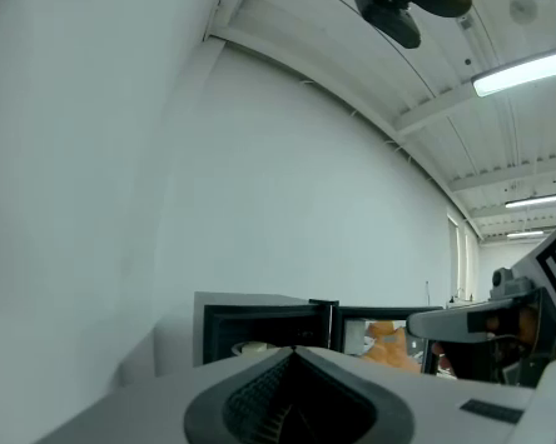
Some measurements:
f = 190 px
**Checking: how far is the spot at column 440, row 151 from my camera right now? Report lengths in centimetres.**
221.9 cm

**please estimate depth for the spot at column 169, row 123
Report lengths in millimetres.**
968 mm

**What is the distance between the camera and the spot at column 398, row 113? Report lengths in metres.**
1.897 m

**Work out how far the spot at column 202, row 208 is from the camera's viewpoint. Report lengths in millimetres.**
954 mm

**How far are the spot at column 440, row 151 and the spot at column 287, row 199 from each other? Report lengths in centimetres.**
268.2 cm

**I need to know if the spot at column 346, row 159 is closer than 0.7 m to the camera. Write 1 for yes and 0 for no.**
0

